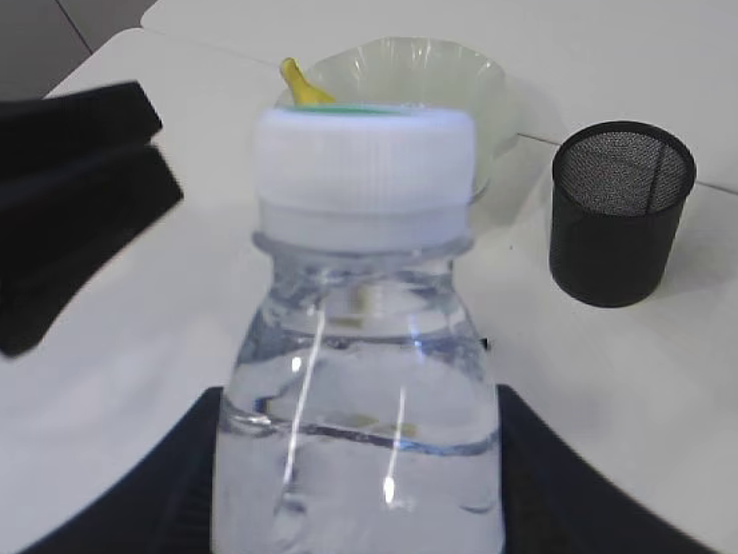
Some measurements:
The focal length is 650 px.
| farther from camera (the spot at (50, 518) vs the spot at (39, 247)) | the spot at (50, 518) |
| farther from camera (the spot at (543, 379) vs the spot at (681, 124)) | the spot at (681, 124) |
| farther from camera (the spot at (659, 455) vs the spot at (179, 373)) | the spot at (179, 373) |
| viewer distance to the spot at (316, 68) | 0.608 m |
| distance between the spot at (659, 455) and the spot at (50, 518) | 0.418 m |
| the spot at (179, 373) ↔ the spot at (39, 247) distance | 0.312 m |
